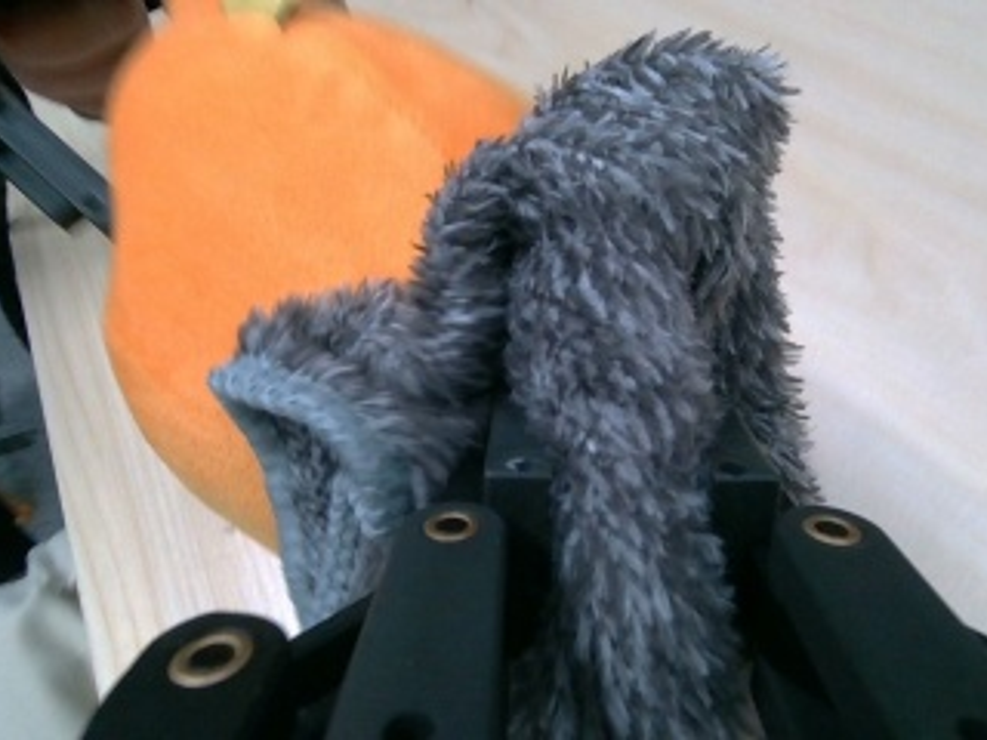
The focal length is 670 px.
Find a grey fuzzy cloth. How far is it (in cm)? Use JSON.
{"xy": [593, 297], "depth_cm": 7.7}
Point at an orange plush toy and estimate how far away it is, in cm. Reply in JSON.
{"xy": [294, 127], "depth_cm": 13.3}
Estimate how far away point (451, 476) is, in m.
0.086
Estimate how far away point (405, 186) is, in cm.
13.1
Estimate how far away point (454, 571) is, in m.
0.062
